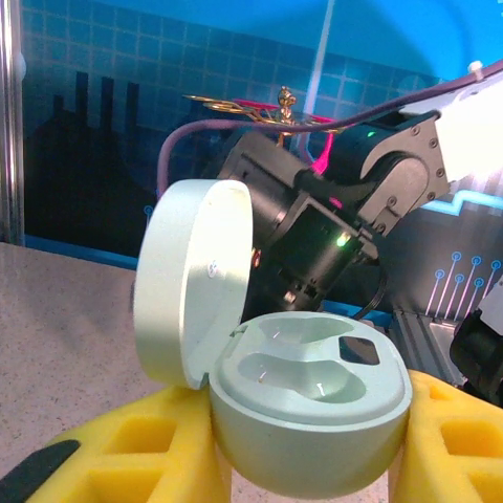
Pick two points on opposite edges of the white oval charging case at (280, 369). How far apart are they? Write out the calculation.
Physical span ≈ 6.4 cm
Edges: (148, 228), (379, 475)
Span in the image = √((379 - 148)² + (475 - 228)²) = 338 px
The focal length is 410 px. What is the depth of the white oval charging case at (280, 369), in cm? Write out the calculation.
Distance from the camera = focal length × physical span / span in the image = 410 × 6.4 / 338 = 7.8 cm
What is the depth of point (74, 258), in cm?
69.2
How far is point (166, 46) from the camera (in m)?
0.641
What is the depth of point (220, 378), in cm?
8.1
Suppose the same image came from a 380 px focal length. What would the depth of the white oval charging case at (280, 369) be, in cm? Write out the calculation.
Distance from the camera = focal length × physical span / span in the image = 380 × 6.4 / 338 = 7.2 cm
